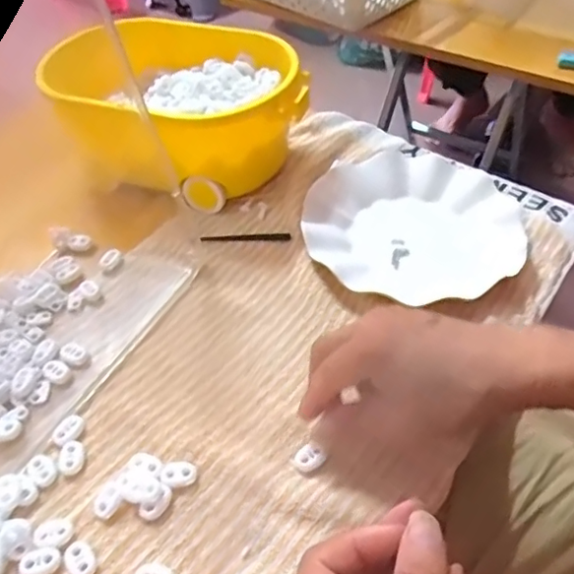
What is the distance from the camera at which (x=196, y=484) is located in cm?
36.2

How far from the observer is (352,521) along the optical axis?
33.8cm

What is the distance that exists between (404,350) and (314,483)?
0.355ft

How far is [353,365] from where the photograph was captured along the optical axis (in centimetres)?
32.3

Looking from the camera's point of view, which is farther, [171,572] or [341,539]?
[171,572]

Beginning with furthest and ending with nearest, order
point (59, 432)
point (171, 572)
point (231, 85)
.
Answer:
1. point (231, 85)
2. point (59, 432)
3. point (171, 572)

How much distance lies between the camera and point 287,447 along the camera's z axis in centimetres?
37.7

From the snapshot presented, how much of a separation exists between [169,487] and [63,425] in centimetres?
9.1

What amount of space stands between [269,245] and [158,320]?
0.387 feet

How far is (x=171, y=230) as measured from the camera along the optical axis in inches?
20.26

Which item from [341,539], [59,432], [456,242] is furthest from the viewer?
[456,242]

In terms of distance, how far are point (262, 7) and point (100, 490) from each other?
0.776 meters

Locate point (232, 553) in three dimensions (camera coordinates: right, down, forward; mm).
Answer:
(-32, 156, 334)

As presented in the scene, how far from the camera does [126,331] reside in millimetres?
445

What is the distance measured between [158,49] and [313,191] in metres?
0.250

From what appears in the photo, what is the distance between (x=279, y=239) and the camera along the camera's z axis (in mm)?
508

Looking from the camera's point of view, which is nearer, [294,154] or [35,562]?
[35,562]

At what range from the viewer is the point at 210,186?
51.5 cm

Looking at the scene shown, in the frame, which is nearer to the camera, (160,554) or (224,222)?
(160,554)

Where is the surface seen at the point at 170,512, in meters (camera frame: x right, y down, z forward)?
(-0.072, 0.140, 0.355)

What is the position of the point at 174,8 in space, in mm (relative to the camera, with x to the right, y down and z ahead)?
(-409, -1016, 2114)

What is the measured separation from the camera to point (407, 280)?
1.521ft
